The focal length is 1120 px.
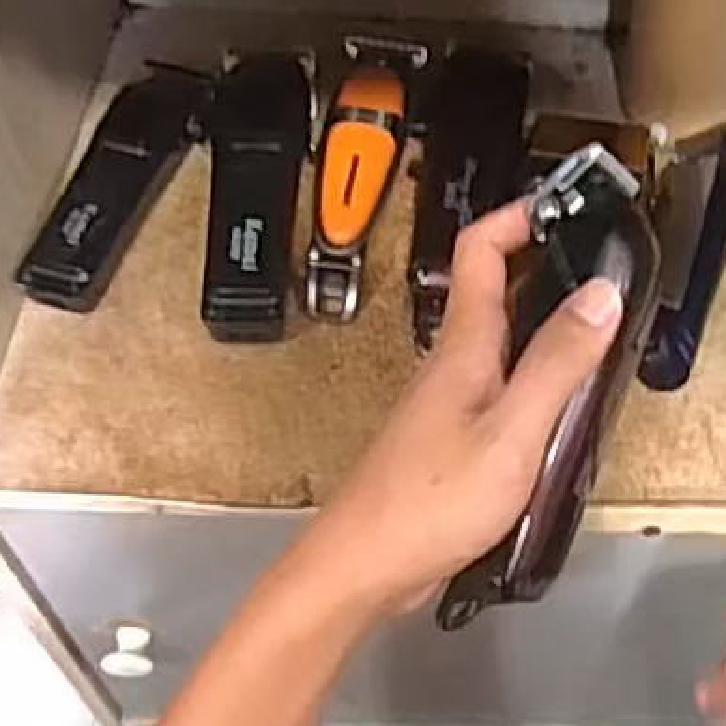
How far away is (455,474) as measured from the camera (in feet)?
1.215

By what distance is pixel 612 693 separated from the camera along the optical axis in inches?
24.85

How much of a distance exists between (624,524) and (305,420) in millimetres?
137

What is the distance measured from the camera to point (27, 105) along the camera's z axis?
49.7 cm

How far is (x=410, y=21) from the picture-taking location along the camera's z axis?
58.5cm

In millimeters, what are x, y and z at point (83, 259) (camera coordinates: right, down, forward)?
(-117, -45, 488)

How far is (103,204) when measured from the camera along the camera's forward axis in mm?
499

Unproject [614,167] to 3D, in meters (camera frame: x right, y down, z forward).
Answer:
(0.094, -0.073, 0.405)

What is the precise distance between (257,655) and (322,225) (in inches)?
7.66

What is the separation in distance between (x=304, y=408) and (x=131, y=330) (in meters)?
0.084

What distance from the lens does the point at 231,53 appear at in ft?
1.840

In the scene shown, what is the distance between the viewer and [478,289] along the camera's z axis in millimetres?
399

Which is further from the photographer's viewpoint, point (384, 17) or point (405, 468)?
point (384, 17)

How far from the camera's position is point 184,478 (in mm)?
461

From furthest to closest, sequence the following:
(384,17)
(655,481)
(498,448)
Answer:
1. (384,17)
2. (655,481)
3. (498,448)

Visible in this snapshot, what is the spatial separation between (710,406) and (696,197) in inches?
3.70

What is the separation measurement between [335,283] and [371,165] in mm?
57

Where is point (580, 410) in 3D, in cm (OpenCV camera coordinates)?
(7.7, 1.7, 38.8)

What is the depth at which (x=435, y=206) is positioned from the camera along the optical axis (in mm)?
488

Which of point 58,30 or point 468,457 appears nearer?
point 468,457

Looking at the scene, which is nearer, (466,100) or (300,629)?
(300,629)

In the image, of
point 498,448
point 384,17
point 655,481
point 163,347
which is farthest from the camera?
point 384,17
